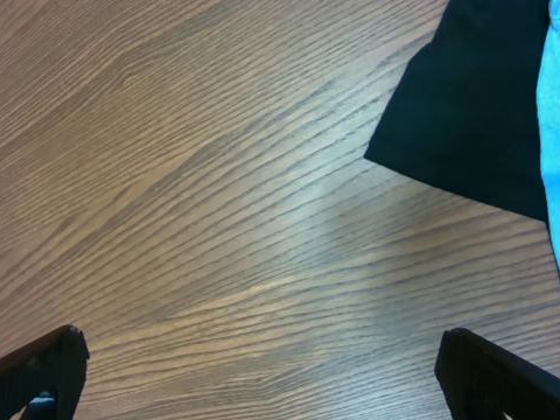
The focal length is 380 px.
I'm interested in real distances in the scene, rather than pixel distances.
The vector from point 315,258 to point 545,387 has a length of 22.5 centimeters.
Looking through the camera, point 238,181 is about 29.8 centimeters away.
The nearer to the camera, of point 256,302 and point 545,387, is point 545,387.
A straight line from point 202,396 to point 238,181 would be 19.4 centimeters long.
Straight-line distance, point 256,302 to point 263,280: 2.0 centimeters.
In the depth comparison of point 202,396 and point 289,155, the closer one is point 289,155.
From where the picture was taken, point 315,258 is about 28.9 centimeters away.
